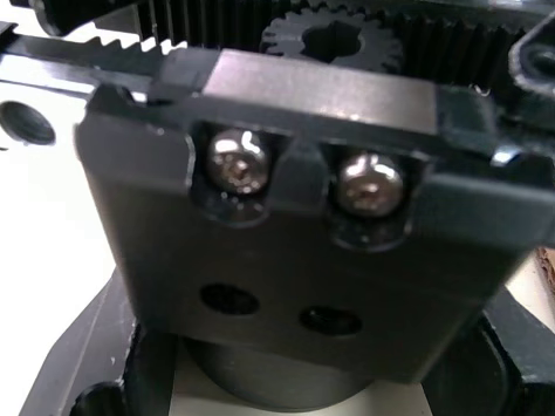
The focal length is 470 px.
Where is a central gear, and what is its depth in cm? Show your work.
Position in the image: (337, 38)
Edge pixels: (270, 25), (402, 48)
Size in the image = sqrt((402 - 270)^2 + (48 - 25)^2) = 134 px
Actual size ≈ 1.5 cm
Distance from the camera = focal length * actual size / size in the image = 470 * 1.5 / 134 = 5.3 cm
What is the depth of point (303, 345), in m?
0.053
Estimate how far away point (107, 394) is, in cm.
5.7
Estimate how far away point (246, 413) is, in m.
0.082
